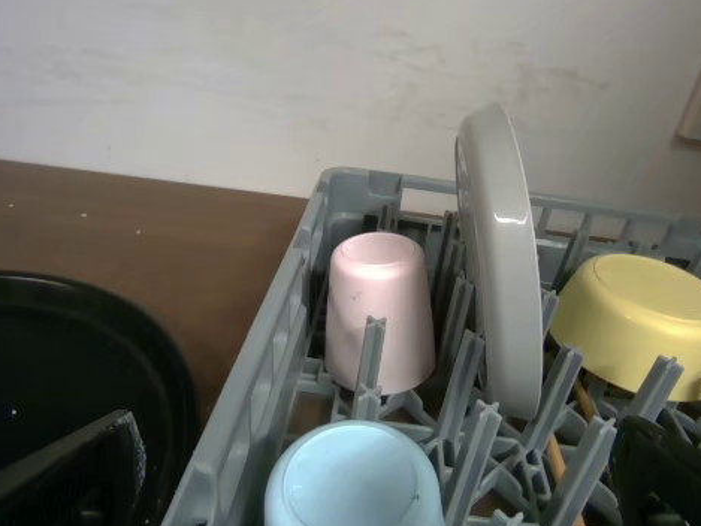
Question: Can you tell how much farther the camera is from point x=422, y=157 than from point x=302, y=342 (centimeters)? Spell it out.
Answer: Twenty-seven centimetres.

Question: How far into the scene is point x=363, y=17, counting from the camera (centimeters)? Spell it out.
Answer: Fifty-two centimetres.

Question: Which is farther away in this picture, point x=162, y=214 or point x=289, y=378?
Answer: Point x=162, y=214.

